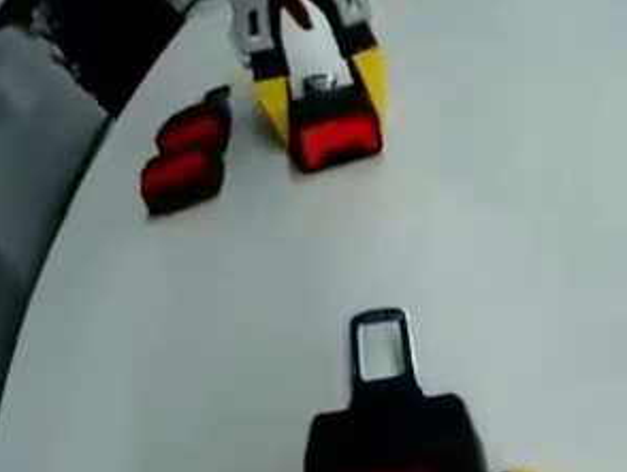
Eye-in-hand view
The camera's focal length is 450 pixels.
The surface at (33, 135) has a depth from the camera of 14 in.
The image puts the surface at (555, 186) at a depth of 8 in.
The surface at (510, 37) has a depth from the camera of 15 in.
